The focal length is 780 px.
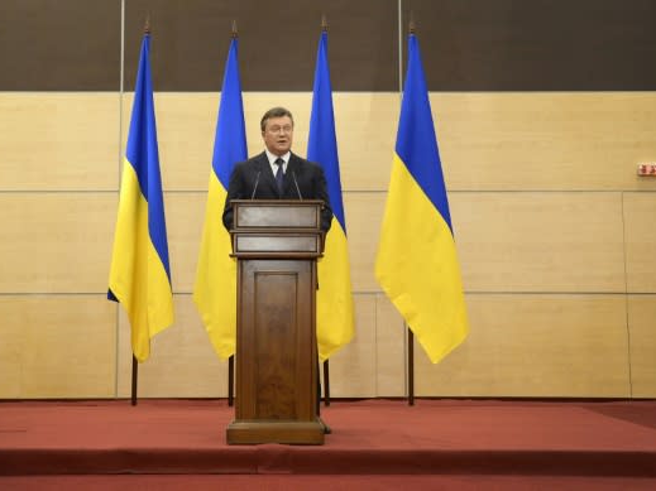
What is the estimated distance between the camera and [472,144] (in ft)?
17.7

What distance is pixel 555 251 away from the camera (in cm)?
536

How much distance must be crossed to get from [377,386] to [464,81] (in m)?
2.16

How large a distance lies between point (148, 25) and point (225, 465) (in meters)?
3.24

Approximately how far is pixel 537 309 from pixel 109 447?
334 centimetres

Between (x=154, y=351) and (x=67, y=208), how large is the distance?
3.72 ft

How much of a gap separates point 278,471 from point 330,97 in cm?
268

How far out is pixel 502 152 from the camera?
17.7 ft

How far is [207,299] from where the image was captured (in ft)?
15.4

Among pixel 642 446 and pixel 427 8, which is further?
pixel 427 8

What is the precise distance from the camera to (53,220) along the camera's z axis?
16.9 feet

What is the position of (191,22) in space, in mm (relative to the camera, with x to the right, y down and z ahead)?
(-945, -1550, 5350)

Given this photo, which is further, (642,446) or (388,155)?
(388,155)

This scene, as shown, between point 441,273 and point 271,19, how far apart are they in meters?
2.16

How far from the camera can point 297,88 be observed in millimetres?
5363

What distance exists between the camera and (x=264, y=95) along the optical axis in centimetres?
533

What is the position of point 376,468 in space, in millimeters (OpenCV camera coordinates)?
(172, 807, 2835)

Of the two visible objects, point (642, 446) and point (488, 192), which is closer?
point (642, 446)

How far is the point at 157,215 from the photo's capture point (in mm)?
4720

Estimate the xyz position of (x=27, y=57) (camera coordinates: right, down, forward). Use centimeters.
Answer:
(-208, -131, 527)

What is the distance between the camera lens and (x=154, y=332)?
470cm
